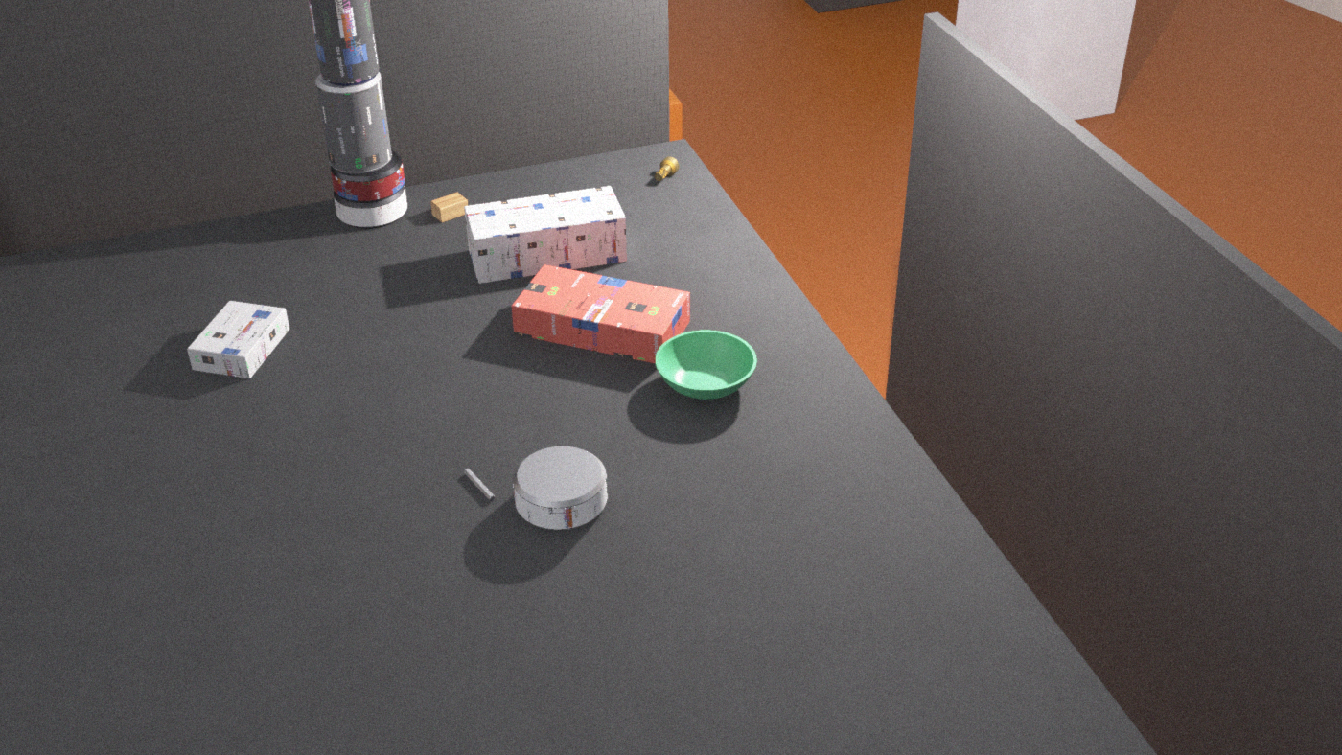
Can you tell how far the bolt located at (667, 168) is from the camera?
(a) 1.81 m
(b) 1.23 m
(a)

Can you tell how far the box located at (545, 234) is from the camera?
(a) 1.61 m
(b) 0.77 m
(a)

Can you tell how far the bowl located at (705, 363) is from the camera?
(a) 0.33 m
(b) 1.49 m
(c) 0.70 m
(b)

